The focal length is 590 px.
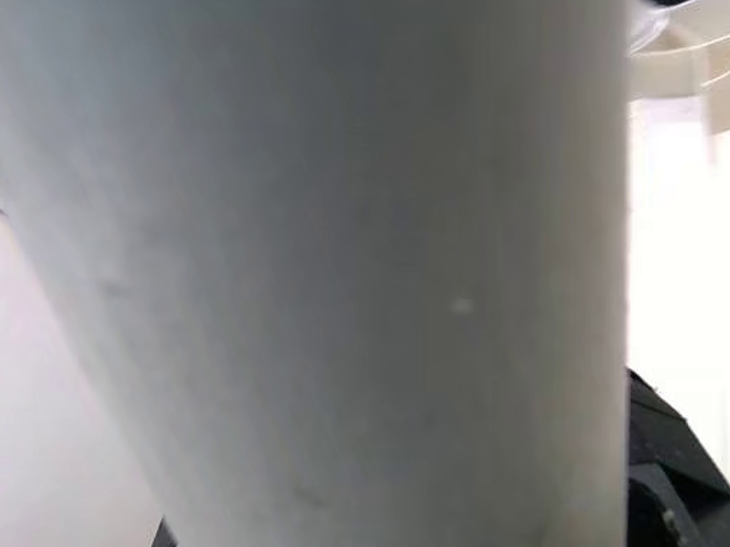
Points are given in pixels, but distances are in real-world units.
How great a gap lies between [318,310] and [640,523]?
44 mm

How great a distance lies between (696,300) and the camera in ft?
0.82

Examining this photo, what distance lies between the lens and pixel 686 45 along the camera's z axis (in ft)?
1.24

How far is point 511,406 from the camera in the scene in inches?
2.15

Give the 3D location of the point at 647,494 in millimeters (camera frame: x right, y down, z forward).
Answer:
(30, 23, 62)

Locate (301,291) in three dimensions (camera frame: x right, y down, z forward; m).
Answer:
(-0.005, 0.001, 0.048)

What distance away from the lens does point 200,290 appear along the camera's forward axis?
0.05 meters

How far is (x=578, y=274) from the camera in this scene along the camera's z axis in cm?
5.3

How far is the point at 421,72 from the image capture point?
0.04 m

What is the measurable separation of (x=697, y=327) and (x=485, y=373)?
22.4 cm

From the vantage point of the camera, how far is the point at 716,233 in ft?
0.89

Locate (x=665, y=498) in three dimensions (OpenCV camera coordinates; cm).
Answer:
(3.2, 2.4, 6.2)

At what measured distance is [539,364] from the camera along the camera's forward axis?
5.4cm

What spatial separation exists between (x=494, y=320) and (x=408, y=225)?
0.01m

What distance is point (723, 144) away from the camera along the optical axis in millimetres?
312

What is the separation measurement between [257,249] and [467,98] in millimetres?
20

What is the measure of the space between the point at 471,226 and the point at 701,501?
0.04 meters

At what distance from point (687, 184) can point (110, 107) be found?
32.2 centimetres
